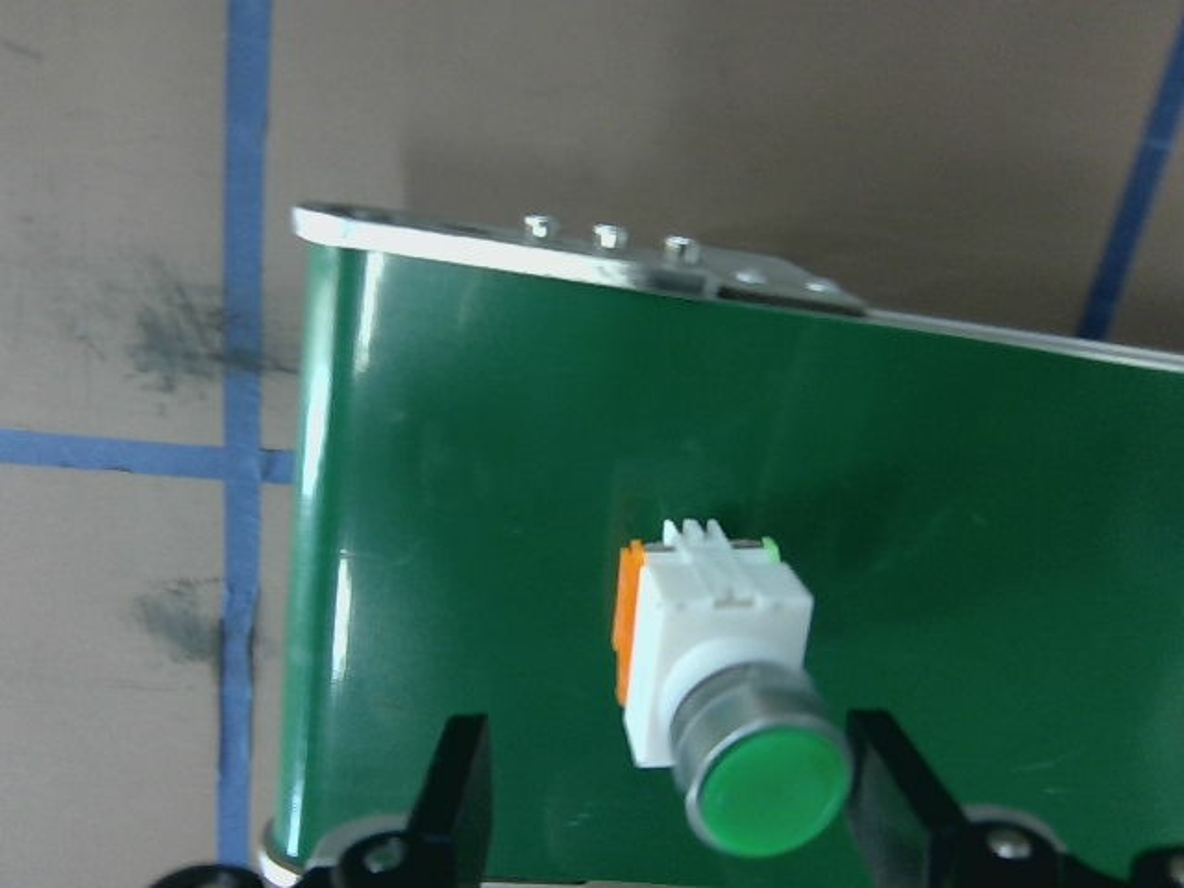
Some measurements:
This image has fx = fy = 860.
is the round green cap @ (770,794) thinner than 3 inches across
Return a boolean.
Answer: True
Compute the depth of the round green cap @ (770,794) in camera coordinates.
Answer: Around 5.8 inches.
